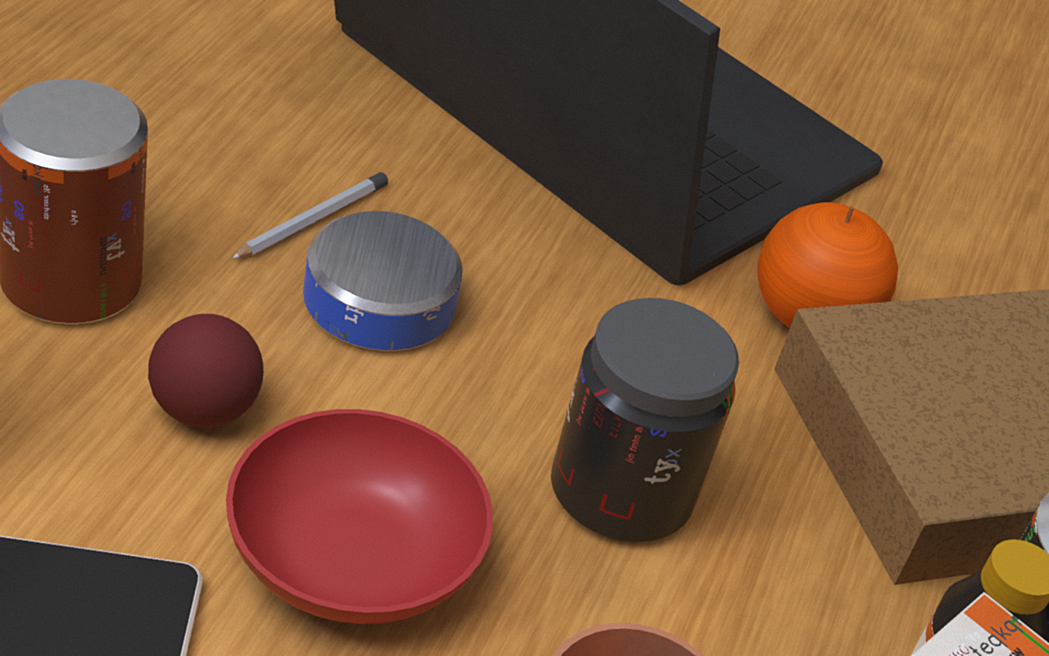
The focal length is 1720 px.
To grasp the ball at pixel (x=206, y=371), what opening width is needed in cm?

6

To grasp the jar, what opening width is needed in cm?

7

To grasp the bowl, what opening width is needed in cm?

12

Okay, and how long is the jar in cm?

12

